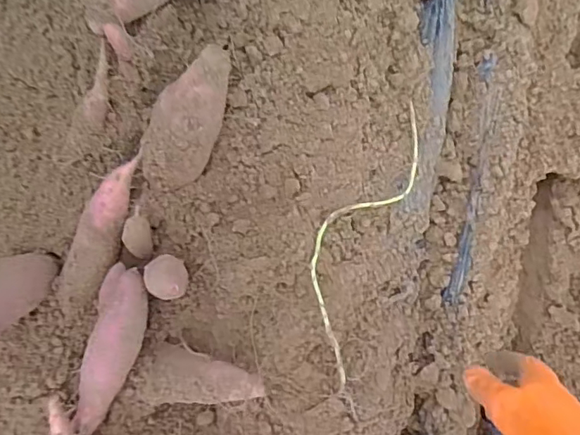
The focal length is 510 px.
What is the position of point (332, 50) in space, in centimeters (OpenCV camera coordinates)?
(5.2, -20.5, 62.3)

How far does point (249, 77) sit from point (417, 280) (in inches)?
14.19

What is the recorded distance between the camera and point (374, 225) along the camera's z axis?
0.665 m

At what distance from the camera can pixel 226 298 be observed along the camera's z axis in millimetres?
633

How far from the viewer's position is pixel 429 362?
69.6 cm

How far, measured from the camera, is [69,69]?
25.87 inches

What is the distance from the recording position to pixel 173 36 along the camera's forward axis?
631mm

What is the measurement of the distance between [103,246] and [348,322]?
1.048 ft

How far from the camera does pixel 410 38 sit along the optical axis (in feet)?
2.223

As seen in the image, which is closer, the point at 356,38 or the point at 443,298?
the point at 356,38

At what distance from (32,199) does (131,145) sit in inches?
5.98

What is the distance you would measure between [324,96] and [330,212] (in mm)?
147

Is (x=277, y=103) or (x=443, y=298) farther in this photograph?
(x=443, y=298)

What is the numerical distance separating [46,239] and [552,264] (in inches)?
26.56

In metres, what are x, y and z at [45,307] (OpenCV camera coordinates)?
(-0.303, 0.111, 0.629)

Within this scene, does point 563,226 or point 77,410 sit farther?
point 563,226

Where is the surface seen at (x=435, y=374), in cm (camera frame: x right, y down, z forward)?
(19.9, 21.5, 69.2)

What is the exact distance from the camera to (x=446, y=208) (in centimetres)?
71.9

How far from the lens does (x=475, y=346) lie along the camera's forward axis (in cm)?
68.6

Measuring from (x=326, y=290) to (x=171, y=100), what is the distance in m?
0.294

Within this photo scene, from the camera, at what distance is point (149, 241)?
2.042 feet
